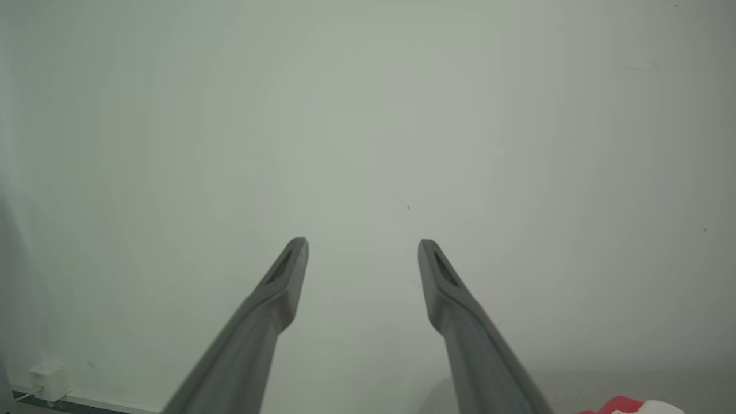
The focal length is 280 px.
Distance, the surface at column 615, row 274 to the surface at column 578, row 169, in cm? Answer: ~22.0 cm
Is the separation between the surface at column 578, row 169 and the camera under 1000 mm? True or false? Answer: true
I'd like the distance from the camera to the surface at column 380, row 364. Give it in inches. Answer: ~24.6 in
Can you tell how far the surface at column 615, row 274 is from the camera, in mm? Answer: ~521 mm
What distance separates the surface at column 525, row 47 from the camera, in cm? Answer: ~47.8 cm
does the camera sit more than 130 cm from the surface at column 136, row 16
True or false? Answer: false
